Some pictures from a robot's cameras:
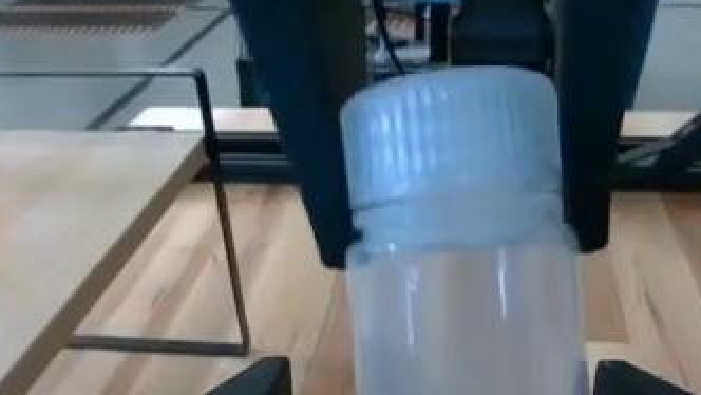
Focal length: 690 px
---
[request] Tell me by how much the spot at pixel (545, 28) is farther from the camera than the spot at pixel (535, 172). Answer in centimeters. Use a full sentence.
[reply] Seen from the camera, the spot at pixel (545, 28) lies further off than the spot at pixel (535, 172) by about 44.4 centimeters.
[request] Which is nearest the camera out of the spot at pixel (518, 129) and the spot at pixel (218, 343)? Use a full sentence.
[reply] Looking at the spot at pixel (518, 129) and the spot at pixel (218, 343), what sits nearer the lens is the spot at pixel (518, 129).
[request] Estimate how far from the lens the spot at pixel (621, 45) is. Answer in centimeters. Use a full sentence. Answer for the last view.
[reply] The spot at pixel (621, 45) appears at a camera distance of 10.1 centimeters.
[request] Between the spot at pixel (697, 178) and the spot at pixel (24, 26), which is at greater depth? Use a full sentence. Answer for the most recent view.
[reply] Between the spot at pixel (697, 178) and the spot at pixel (24, 26), the more distant from the lens is the spot at pixel (24, 26).
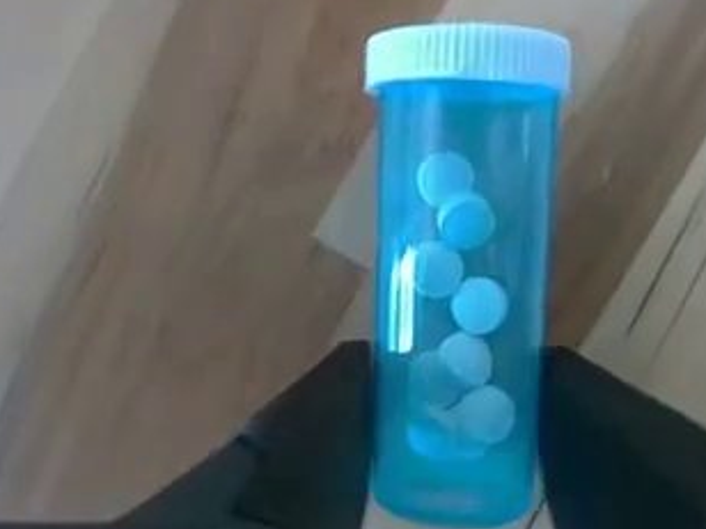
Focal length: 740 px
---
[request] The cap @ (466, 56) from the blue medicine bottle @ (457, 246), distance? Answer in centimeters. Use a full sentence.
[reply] In the real scene, the cap @ (466, 56) and the blue medicine bottle @ (457, 246) are separated by 2.4 centimeters, point to point.
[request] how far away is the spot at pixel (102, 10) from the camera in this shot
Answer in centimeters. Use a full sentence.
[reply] In camera coordinates, the spot at pixel (102, 10) has a depth of 11.5 centimeters.
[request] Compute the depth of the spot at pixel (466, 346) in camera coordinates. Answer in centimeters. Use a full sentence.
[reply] From the lens, the spot at pixel (466, 346) is about 9.6 centimeters away.
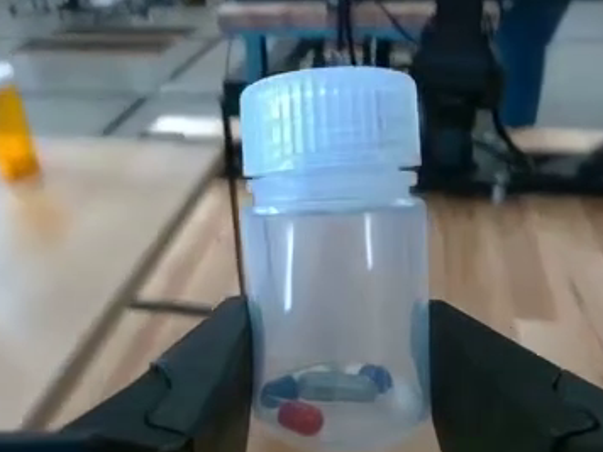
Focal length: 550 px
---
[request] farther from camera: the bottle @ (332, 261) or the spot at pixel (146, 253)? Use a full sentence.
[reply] Out of the bottle @ (332, 261) and the spot at pixel (146, 253), the one further from the camera is the spot at pixel (146, 253).
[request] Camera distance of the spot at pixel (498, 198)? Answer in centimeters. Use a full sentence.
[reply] From the look of it, the spot at pixel (498, 198) is 56.5 centimeters from the camera.
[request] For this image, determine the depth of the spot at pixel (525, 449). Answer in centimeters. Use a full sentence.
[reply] The spot at pixel (525, 449) appears at a camera distance of 6.7 centimeters.
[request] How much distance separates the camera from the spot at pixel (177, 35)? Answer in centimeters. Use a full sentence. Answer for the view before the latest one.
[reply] The scene depth at the spot at pixel (177, 35) is 11.4 centimeters.
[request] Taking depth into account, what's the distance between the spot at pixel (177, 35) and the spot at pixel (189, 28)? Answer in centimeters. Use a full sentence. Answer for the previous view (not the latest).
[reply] Going straight from the spot at pixel (177, 35) to the spot at pixel (189, 28) covers 0.2 centimeters.
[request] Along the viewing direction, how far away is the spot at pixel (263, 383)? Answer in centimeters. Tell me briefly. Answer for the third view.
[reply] The depth of the spot at pixel (263, 383) is 9.4 centimeters.
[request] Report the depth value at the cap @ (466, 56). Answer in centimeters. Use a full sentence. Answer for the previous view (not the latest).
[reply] From the look of it, the cap @ (466, 56) is 8.8 centimeters from the camera.
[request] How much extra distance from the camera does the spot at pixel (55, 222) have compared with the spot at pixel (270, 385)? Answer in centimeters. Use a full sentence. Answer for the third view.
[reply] Seen from the camera, the spot at pixel (55, 222) lies further off than the spot at pixel (270, 385) by about 18.9 centimeters.
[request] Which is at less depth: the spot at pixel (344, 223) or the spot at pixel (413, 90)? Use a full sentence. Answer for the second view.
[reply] Looking at the spot at pixel (344, 223) and the spot at pixel (413, 90), the camera sits closer to the spot at pixel (413, 90).
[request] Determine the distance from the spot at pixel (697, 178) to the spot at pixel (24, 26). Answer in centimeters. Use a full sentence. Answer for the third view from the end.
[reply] The straight-line distance between the spot at pixel (697, 178) and the spot at pixel (24, 26) is 464.3 centimeters.
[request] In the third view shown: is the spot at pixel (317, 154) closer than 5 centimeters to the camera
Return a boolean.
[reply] False
